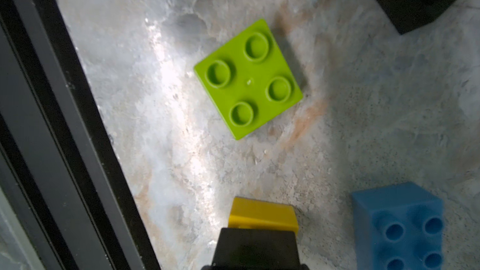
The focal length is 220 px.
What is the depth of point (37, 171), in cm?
11.1
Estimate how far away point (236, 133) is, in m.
0.085
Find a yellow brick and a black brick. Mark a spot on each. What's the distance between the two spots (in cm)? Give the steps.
Yellow brick: at (262, 217), depth ~ 10.0 cm
Black brick: at (257, 250), depth ~ 8.5 cm
Offset in the image plane ~ 0.8 cm
Depth offset = 10.0 - 8.5 = 1.5 cm
Distance = sqrt(offset in the image plane**2 + depth offset**2) = sqrt(0.8**2 + 1.5**2) = 1.7 cm
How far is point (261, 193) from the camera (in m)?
0.113
